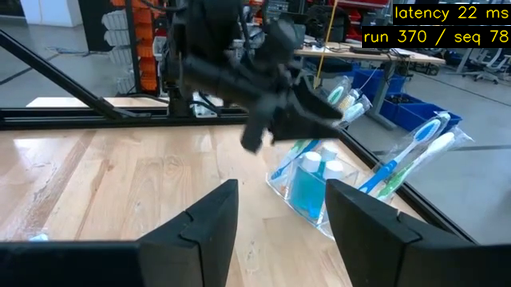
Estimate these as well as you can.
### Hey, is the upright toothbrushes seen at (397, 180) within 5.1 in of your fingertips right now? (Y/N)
N

